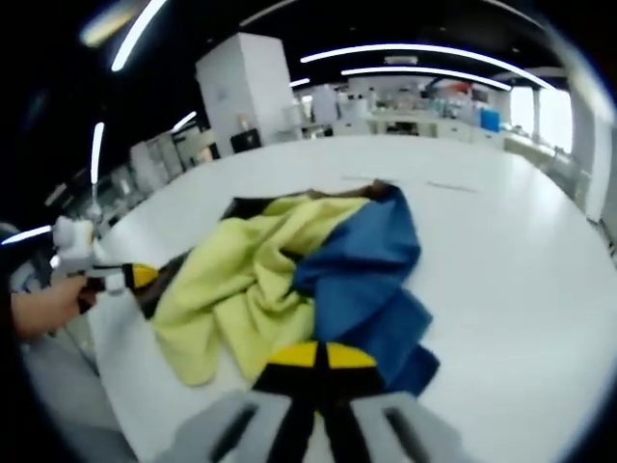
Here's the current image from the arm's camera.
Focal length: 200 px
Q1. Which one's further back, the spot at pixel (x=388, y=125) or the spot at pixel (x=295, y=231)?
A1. the spot at pixel (x=388, y=125)

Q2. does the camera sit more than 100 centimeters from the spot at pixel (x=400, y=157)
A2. no

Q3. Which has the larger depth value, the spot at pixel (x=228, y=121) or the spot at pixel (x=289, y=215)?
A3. the spot at pixel (x=228, y=121)

